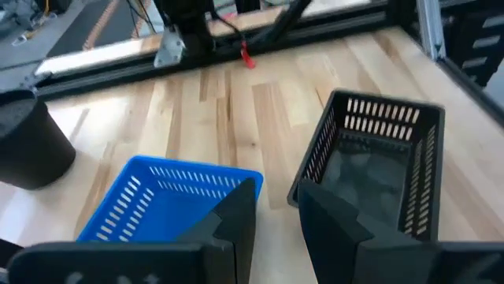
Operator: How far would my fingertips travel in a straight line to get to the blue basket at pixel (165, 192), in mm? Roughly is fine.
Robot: 237
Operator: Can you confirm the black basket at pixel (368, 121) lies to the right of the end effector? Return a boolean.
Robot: true
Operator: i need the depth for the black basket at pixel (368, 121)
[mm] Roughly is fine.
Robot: 305
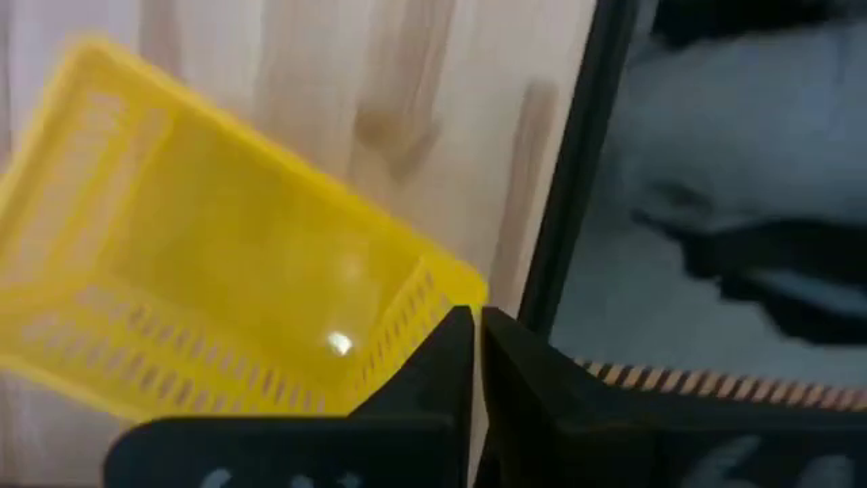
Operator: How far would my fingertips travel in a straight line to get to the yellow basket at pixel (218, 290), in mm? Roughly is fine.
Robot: 156
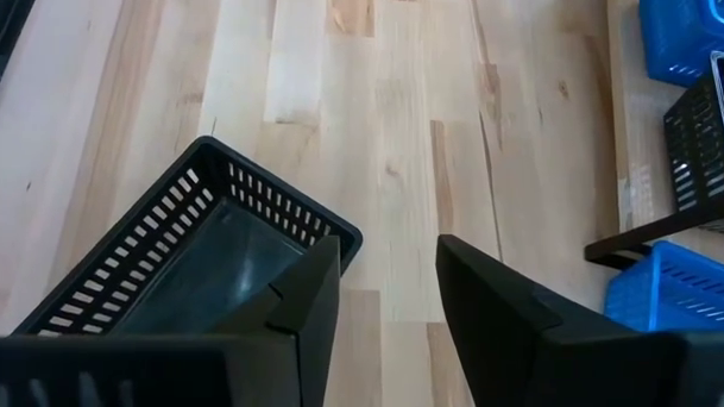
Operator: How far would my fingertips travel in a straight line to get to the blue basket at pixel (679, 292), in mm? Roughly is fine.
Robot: 251
